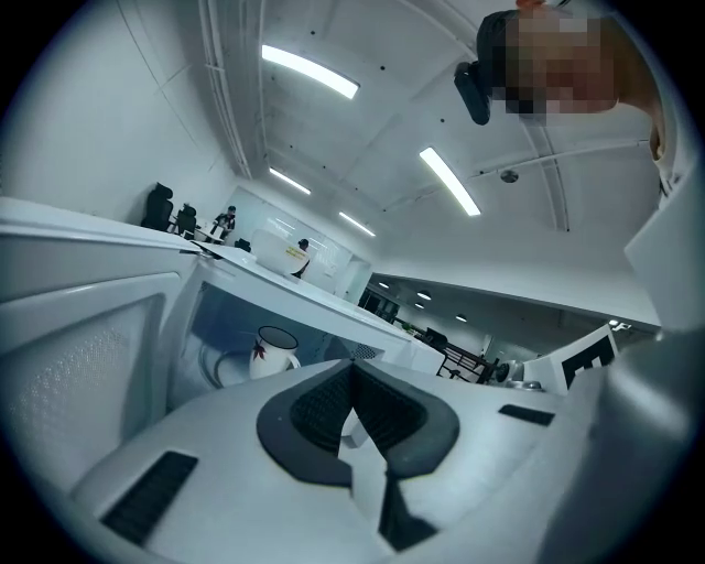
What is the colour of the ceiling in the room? White
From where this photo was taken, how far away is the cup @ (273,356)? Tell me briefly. The camera is separated from the cup @ (273,356) by 0.24 m.
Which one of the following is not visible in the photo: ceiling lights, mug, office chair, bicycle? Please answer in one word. Bicycle
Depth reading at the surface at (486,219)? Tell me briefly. In this image, the depth of the surface at (486,219) is roughly 2.69 m.
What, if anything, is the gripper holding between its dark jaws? The gripper does not appear to be holding any object.
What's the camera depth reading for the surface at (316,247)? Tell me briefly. The distance between the lens and the surface at (316,247) is 5.18 m.
